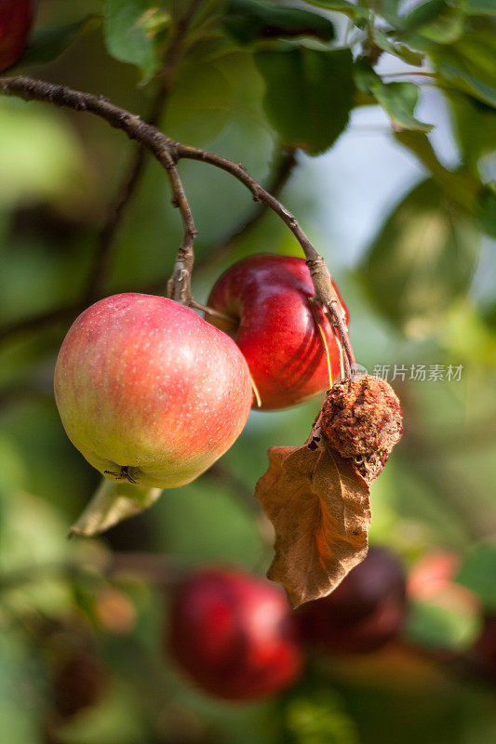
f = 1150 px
Operator: What's the z-distance of the apple at (150, 391) from the camera? (in millimetres) Leave out the unit.
Robot: 370
Operator: Planning a pinch grasp on the apple at (150, 391): how wide is it? (in millimetres) Leave out the unit.
Robot: 64
Operator: Please compute the straight-line distance between the apple at (150, 391) and the dried brown leaf at (315, 519). (in millimetres) Leave out the unit.
Robot: 73
Operator: Tell me if the dried brown leaf at (315, 519) is wider than 81 mm. Write 1 for yes and 0 for no.
Robot: 0
Operator: Before I go further, how long is the dried brown leaf at (315, 519)? (in millimetres) Leave out the unit.
Robot: 51
